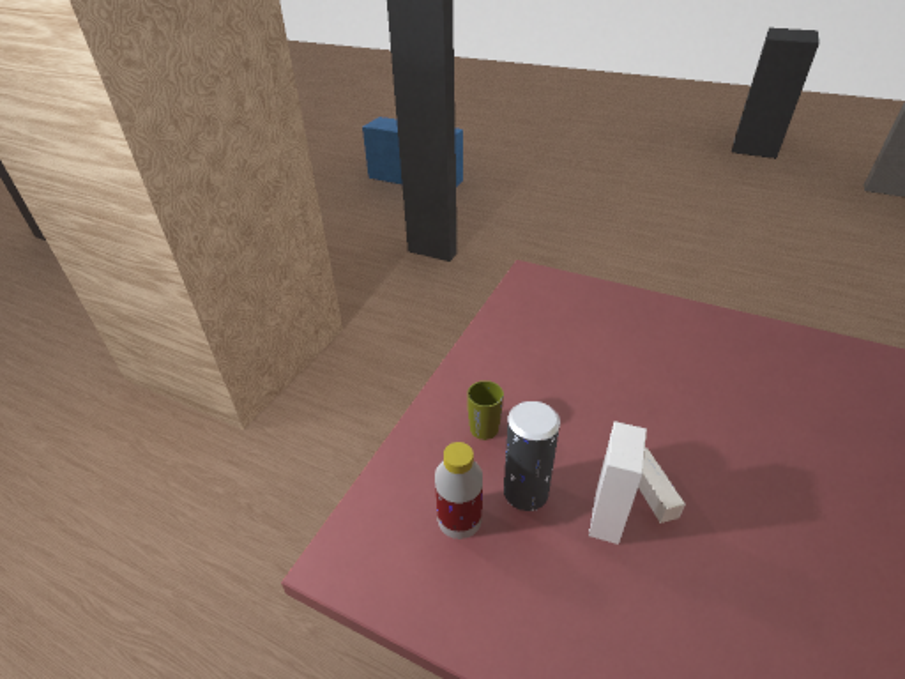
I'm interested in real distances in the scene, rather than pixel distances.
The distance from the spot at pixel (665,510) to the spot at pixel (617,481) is 11 cm.
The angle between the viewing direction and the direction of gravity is 50 deg.
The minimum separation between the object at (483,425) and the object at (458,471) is 9 cm.
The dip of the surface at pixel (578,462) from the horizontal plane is 0 deg.
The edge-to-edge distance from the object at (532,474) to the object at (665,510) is 10 cm.
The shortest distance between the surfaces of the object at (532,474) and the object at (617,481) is 5 cm.
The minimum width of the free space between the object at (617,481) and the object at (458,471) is 12 cm.
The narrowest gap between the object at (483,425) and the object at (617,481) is 14 cm.
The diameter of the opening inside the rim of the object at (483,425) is 4 cm.
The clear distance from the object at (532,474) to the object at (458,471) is 3 cm.
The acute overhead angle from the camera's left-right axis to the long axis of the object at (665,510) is 75 deg.
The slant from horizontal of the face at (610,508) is 90 deg.
